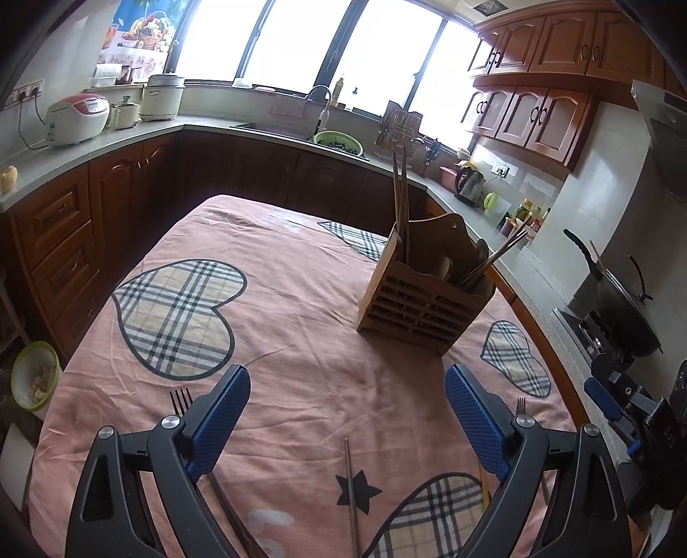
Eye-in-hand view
Prompt: Which of these two is further from the camera: the wooden utensil holder @ 423,301, the chopstick @ 351,494? Use a full sentence.
Response: Comparing the wooden utensil holder @ 423,301 with the chopstick @ 351,494, the object at greater depth is the wooden utensil holder.

Prompt: Out of the surface at 322,344 and the surface at 422,501, which one is the farther away? Use a full sentence.
Response: In this photo, of the surface at 322,344 and the surface at 422,501, the more distant one is the surface at 322,344.

Prompt: How much distance separates the camera from the surface at 226,259? Use a full sentence.
Response: The camera is separated from the surface at 226,259 by 36.4 centimeters.

Prompt: Say the depth of the surface at 308,475. Use a full sentence.
Response: The surface at 308,475 appears at a camera distance of 17.9 centimeters.

Prompt: In this picture, how far from the camera is the surface at 173,429? Use a full sentence.
Response: Seen from the camera, the surface at 173,429 lies at a depth of 6.4 centimeters.

Prompt: please estimate depth for the surface at 325,498
Use a full sentence.
Response: In camera coordinates, the surface at 325,498 has a depth of 16.6 centimeters.

